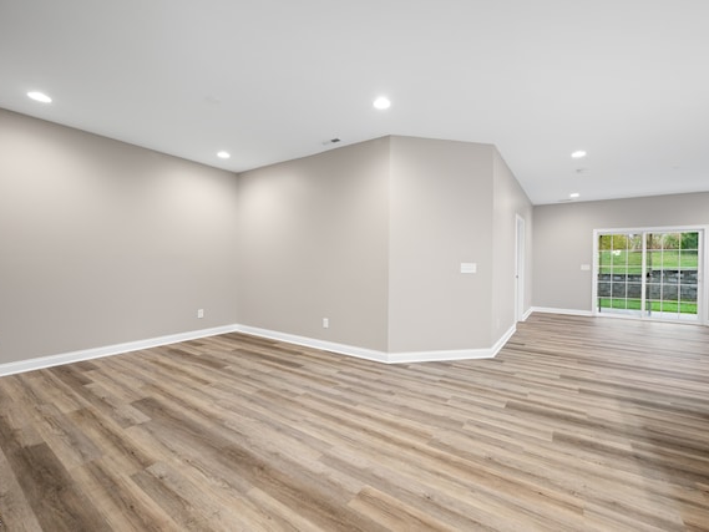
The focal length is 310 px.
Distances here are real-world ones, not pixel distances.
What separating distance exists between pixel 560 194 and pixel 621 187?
1014 mm

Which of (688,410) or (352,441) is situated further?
(688,410)

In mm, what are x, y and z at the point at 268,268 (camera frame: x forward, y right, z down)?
(4917, -1351, 39)

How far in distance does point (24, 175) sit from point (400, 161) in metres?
4.06

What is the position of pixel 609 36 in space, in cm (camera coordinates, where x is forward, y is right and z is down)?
(197, 167, -149)

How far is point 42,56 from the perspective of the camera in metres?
2.37

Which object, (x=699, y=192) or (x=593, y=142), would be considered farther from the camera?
(x=699, y=192)

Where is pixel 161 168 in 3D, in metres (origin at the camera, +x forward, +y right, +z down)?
(4.41, -2.71, -1.37)

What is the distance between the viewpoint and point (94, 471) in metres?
1.79

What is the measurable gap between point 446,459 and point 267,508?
41.6 inches

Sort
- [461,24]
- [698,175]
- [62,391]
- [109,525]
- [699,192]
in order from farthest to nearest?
[699,192] → [698,175] → [62,391] → [461,24] → [109,525]

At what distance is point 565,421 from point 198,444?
8.69 ft

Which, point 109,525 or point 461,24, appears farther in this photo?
point 461,24

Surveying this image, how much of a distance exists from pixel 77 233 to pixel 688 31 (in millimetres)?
5765

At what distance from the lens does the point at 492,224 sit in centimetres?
388

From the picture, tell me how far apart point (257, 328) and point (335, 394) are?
2657 mm

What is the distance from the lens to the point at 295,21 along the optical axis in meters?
1.95

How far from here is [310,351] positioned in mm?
4152

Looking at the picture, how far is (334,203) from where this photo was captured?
163 inches

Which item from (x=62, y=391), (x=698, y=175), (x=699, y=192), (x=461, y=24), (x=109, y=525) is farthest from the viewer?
(x=699, y=192)

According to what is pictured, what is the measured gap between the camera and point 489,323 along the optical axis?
12.6ft

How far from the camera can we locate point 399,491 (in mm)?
1619

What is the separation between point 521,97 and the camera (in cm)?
275
